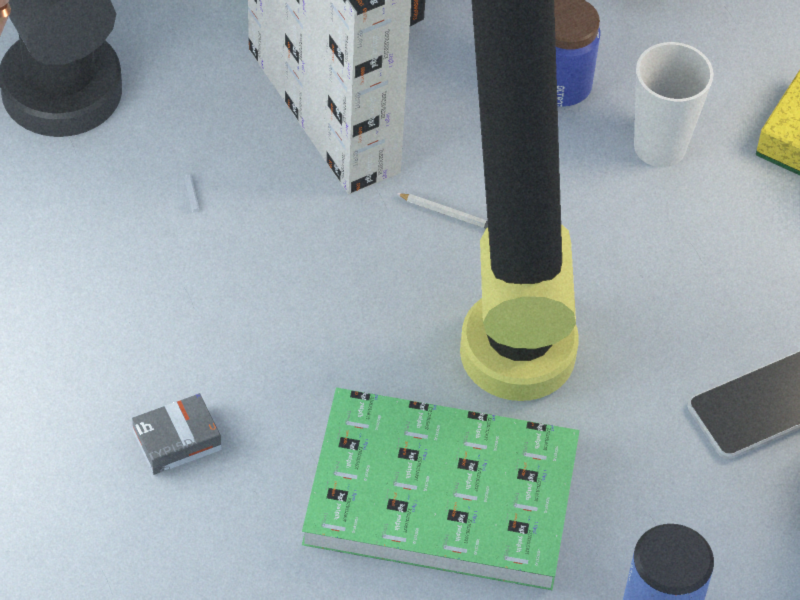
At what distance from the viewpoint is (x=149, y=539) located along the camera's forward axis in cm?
216.5

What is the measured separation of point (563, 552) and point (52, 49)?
0.664 m

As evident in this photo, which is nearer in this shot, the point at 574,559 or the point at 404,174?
the point at 574,559

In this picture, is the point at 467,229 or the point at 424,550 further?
the point at 467,229

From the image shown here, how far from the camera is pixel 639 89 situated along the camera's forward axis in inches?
92.30

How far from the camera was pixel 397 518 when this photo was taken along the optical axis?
2.157 metres

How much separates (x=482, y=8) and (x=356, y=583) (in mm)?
550

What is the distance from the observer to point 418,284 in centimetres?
233.1

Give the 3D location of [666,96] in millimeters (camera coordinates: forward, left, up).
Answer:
(2414, -258, 197)

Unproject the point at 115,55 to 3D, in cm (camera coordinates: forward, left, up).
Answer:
(243.3, 27.8, 23.9)

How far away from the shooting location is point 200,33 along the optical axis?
98.31 inches

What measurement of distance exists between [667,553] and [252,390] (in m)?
0.434

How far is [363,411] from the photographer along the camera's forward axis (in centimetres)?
221.9

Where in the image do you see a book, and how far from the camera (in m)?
(441, 488), 2.176 m

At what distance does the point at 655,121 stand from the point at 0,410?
669 millimetres

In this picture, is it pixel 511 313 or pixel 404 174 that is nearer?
pixel 511 313

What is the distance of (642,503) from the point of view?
2.204 m

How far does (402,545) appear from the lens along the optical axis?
2142 mm
